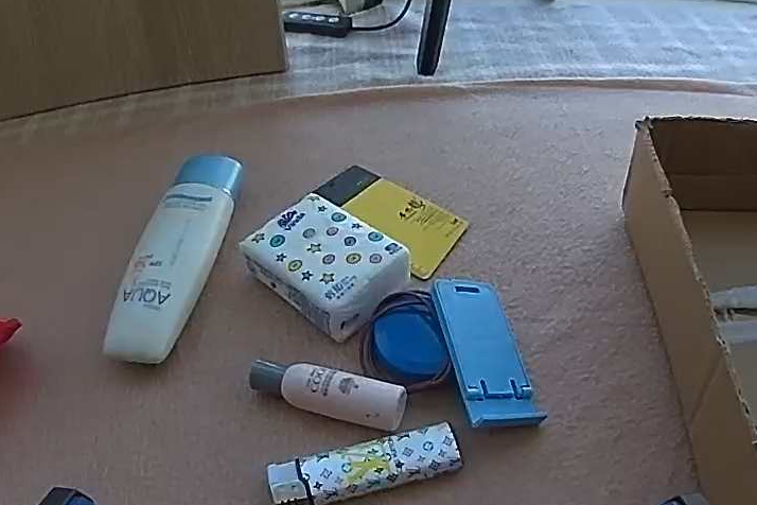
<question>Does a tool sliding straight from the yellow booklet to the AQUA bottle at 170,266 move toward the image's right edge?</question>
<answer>no</answer>
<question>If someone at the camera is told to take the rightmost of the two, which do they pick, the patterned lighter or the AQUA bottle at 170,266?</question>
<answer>the patterned lighter</answer>
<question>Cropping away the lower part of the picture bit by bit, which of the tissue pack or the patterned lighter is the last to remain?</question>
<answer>the tissue pack</answer>
